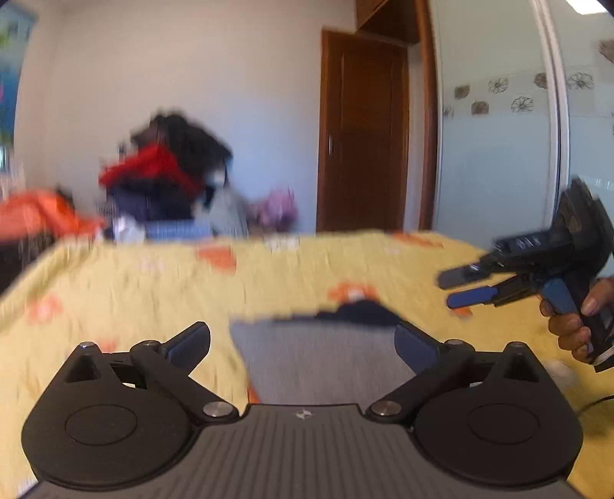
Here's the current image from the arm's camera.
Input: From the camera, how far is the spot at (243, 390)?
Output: approx. 0.281 m
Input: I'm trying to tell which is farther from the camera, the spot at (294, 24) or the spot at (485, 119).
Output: the spot at (294, 24)
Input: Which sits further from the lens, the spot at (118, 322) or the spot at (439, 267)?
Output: the spot at (439, 267)
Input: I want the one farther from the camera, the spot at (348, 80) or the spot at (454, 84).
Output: the spot at (348, 80)
